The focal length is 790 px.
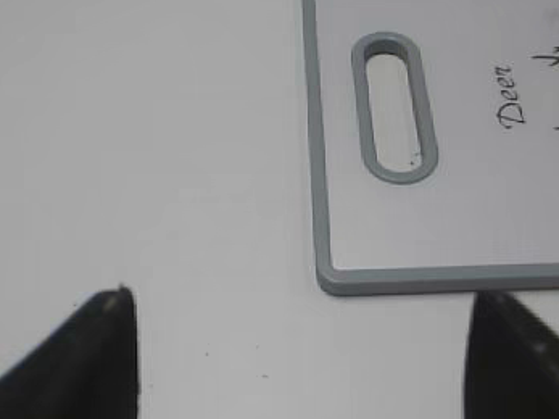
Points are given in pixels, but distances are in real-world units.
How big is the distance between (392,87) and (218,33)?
116mm

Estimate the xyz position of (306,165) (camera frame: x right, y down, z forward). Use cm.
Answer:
(1.5, -2.4, 42.2)

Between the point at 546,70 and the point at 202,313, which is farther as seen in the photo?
the point at 546,70

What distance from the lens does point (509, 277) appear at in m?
0.372

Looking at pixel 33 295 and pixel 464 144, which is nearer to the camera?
pixel 33 295

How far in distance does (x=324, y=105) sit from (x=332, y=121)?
0.043 ft

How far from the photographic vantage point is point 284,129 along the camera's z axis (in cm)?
43.6

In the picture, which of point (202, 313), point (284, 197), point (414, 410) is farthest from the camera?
point (284, 197)

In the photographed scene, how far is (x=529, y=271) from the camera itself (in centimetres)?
37.3

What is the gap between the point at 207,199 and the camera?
41.4 centimetres

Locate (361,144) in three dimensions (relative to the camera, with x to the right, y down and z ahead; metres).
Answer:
(0.044, -0.035, 0.421)

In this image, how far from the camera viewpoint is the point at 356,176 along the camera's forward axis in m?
0.410

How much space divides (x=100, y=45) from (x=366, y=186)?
0.195 metres

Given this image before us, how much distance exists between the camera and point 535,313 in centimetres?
10.9

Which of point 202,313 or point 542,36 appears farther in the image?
point 542,36

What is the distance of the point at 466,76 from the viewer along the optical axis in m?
0.444

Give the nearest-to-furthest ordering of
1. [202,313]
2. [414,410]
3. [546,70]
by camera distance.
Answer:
[414,410]
[202,313]
[546,70]

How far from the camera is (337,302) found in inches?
14.83

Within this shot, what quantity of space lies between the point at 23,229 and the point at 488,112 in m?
0.254

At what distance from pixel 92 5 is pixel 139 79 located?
0.078 meters

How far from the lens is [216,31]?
19.09 inches

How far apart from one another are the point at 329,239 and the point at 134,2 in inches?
8.79

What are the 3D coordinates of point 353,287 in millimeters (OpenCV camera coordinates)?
(35, 37, 377)
